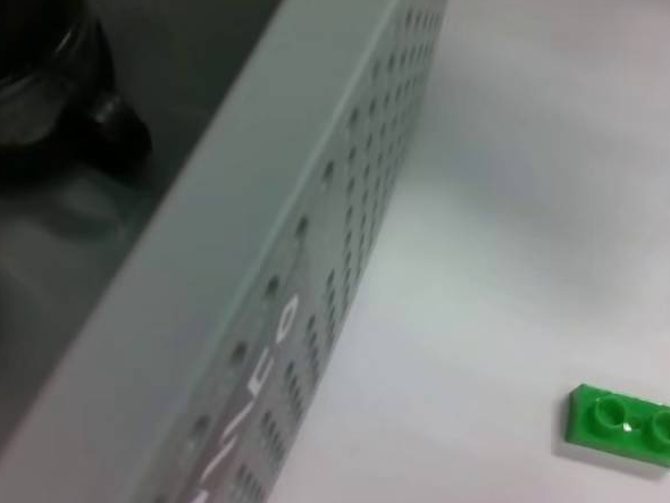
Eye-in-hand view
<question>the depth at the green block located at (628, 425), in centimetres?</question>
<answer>20 centimeters</answer>
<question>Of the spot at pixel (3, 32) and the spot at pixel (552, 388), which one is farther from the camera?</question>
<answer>the spot at pixel (552, 388)</answer>
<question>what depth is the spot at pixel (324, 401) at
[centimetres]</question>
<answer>21 centimeters</answer>
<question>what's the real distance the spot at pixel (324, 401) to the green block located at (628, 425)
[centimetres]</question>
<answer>9 centimeters</answer>
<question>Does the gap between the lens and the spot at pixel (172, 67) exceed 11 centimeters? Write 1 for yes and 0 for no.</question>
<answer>1</answer>
